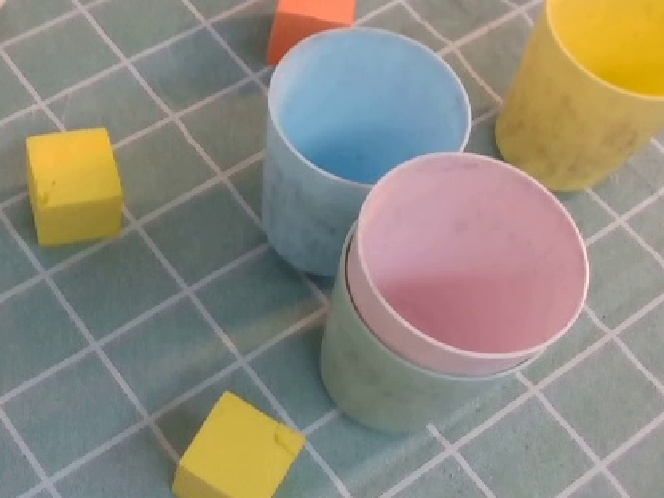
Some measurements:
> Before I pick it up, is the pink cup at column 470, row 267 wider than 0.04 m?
yes
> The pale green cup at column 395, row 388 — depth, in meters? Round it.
0.34
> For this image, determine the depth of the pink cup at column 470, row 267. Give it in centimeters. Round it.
37
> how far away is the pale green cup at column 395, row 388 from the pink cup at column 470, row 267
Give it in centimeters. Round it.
6
